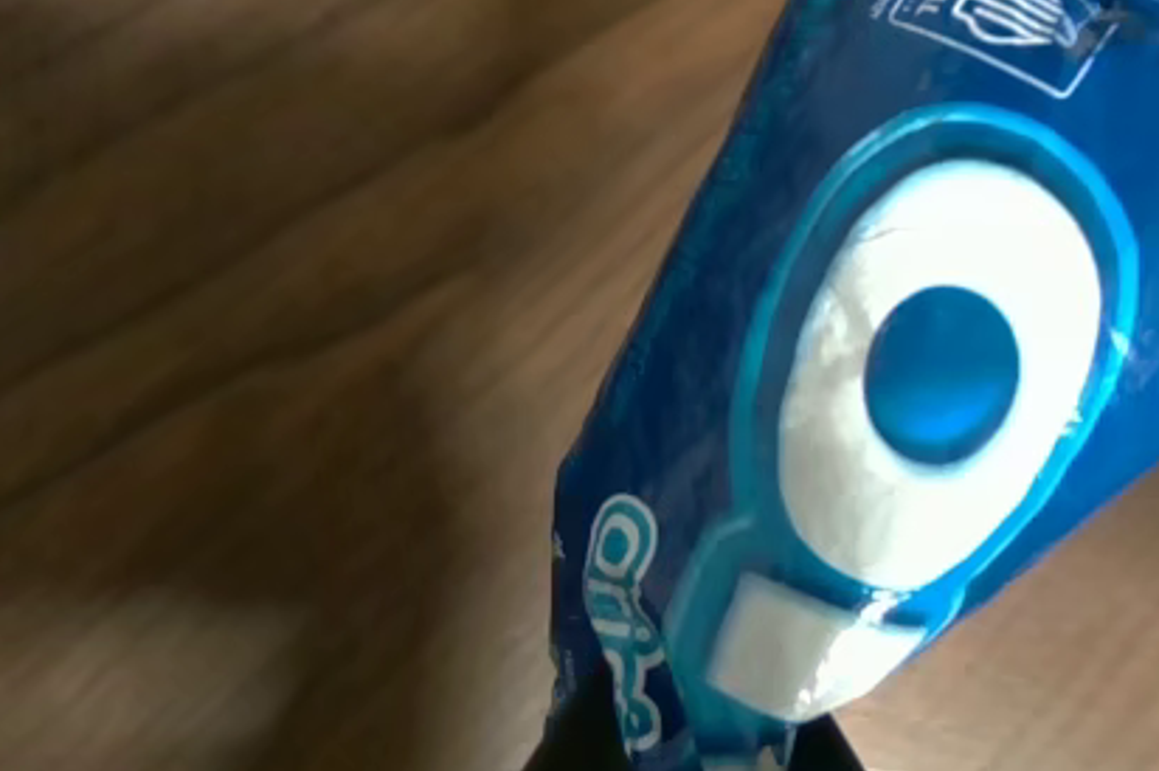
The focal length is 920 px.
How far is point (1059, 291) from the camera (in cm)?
6.1
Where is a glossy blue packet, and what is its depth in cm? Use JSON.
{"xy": [955, 372], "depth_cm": 6.1}
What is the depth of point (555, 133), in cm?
16.8
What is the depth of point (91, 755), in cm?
13.9
